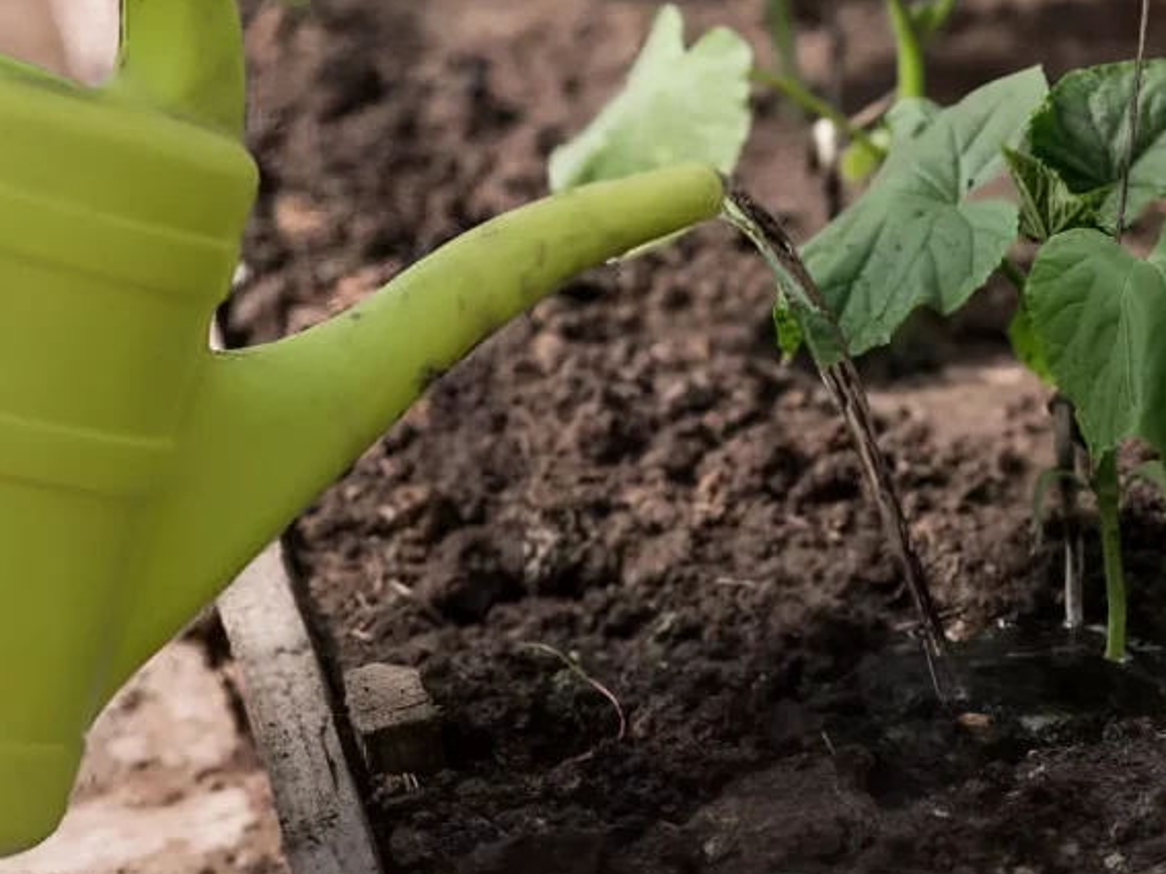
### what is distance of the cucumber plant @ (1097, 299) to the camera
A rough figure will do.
113 cm

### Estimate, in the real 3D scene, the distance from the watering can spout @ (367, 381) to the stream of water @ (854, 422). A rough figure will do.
22 cm

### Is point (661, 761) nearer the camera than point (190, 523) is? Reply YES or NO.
NO

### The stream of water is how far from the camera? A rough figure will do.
122 cm

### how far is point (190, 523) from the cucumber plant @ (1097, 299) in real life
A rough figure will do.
32 cm

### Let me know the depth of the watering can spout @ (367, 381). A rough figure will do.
108 cm

